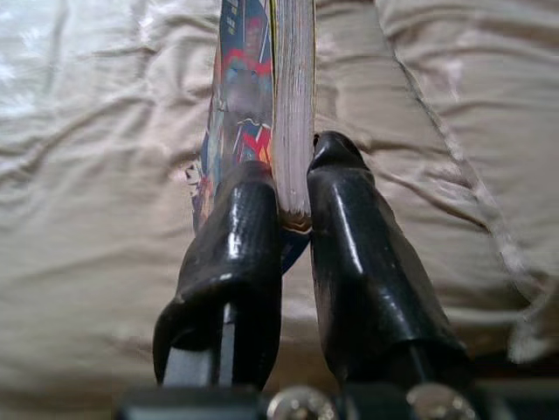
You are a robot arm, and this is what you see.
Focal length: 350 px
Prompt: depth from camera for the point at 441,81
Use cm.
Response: About 48.1 cm from the camera.

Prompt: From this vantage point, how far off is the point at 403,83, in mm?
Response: Looks like 566 mm.

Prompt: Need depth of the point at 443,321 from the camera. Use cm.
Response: It's 7.4 cm away.

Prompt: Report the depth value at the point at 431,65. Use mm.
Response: Roughly 501 mm from the viewpoint.

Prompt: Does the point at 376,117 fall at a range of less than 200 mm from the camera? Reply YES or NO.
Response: NO

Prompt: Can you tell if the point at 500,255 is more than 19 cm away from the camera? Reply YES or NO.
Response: YES

